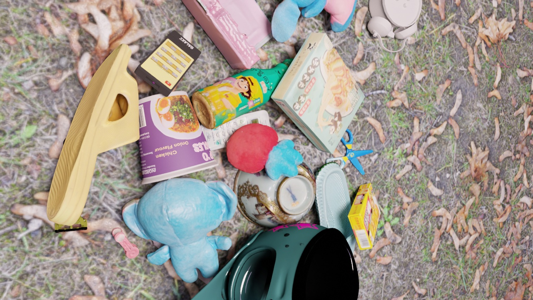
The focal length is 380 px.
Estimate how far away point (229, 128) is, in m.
0.673
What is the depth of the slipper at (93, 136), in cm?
54.8
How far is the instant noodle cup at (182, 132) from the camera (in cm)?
58.9
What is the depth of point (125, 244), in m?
0.607
